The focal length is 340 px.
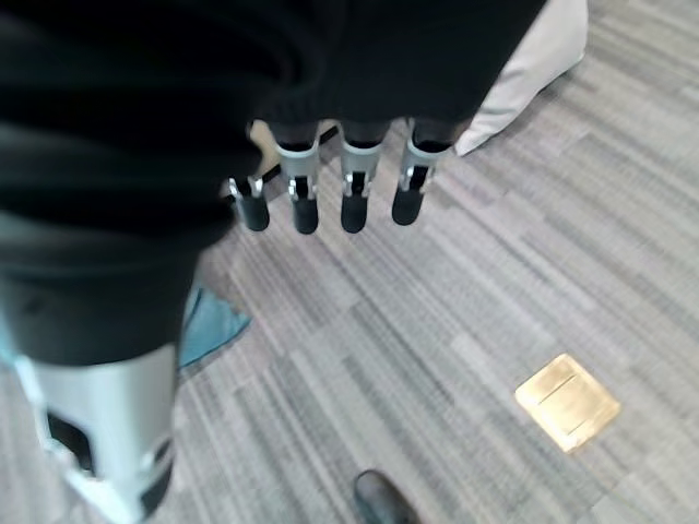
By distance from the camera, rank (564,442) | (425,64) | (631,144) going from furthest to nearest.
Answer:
(631,144) → (564,442) → (425,64)

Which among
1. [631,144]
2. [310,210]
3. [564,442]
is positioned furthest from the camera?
[631,144]

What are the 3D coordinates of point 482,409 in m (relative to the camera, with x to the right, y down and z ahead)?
(0.250, 0.220, 0.579)

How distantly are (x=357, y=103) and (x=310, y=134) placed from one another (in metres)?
0.054

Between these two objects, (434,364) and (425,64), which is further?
(434,364)

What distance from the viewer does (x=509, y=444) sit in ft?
1.815

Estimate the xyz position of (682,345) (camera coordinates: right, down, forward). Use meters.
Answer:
(0.564, 0.108, 0.552)

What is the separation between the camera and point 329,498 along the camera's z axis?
57.1 centimetres

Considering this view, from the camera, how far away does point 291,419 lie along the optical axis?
63.2 centimetres

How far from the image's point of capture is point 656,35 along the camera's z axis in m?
0.825

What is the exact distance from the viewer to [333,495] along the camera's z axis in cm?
57.1

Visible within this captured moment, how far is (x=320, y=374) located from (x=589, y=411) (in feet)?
1.452

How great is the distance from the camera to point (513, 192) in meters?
0.727

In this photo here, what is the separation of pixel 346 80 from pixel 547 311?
0.673 m

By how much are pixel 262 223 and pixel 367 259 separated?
0.571 metres

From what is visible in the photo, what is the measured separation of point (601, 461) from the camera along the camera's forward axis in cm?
51.8

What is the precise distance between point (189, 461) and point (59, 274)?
2.374 ft

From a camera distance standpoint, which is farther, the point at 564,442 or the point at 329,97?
the point at 564,442

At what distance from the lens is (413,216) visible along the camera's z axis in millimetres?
170

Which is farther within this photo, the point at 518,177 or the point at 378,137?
the point at 518,177

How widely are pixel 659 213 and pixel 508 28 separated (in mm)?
819

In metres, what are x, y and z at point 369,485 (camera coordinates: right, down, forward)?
(0.059, 0.331, 0.554)

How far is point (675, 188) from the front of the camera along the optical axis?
0.656 meters
